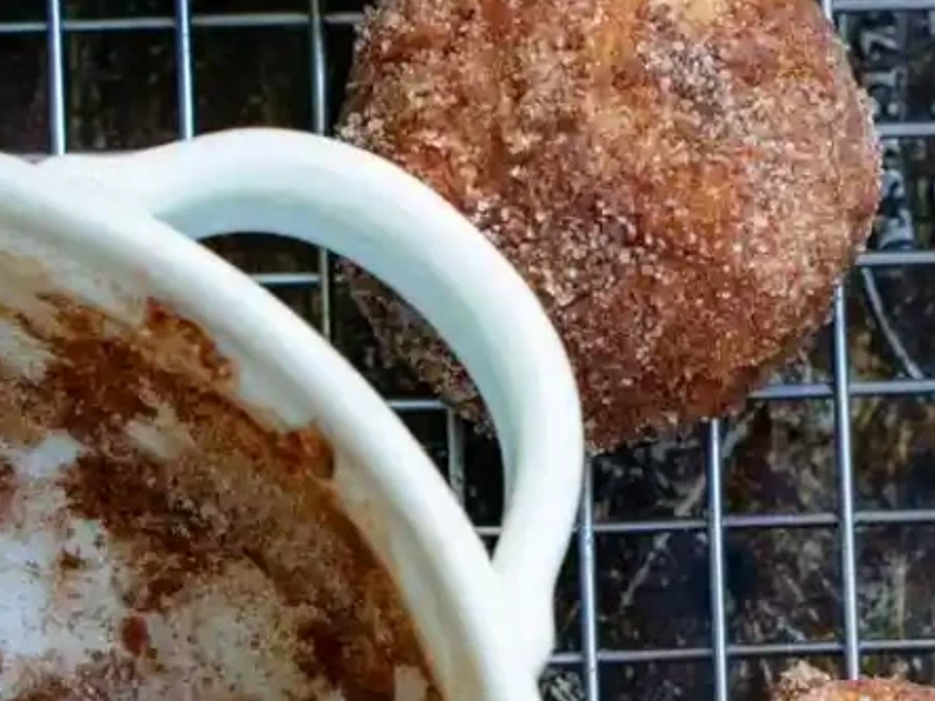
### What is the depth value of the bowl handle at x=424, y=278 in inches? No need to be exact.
13 in

